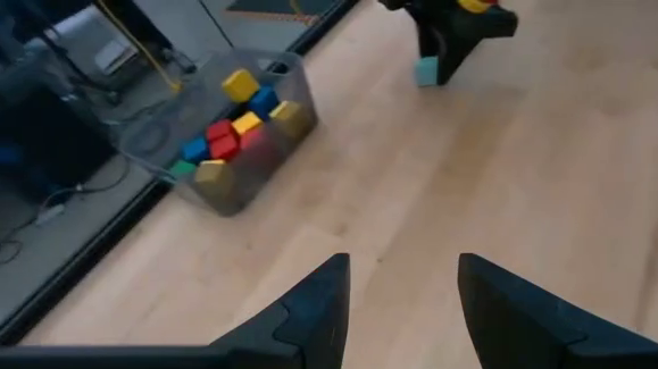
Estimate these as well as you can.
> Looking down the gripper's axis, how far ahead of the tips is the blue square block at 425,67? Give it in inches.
Roughly 15.4in.
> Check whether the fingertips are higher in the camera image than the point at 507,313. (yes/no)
Yes.
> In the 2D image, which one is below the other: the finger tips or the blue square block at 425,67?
The finger tips.
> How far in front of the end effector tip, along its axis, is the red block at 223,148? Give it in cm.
Roughly 33.5cm.
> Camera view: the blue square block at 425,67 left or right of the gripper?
Right.
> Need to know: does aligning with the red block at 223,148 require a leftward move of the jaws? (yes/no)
Yes.
